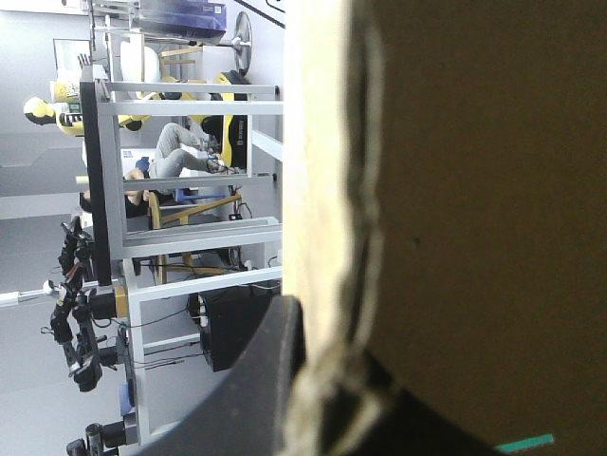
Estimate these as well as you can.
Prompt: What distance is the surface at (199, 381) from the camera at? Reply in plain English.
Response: The camera is 2.85 meters from the surface at (199, 381).

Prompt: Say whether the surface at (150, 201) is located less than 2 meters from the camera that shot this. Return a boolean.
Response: False

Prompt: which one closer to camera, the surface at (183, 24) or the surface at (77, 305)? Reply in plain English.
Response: The nearer one is the surface at (77, 305).

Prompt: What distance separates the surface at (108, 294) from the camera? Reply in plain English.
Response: Approximately 2.16 meters.

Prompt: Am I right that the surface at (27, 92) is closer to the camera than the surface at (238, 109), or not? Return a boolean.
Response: False

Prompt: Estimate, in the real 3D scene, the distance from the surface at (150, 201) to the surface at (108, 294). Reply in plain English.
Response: Estimated: 2.57 meters.

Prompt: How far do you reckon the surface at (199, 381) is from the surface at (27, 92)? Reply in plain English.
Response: Roughly 3.58 meters.

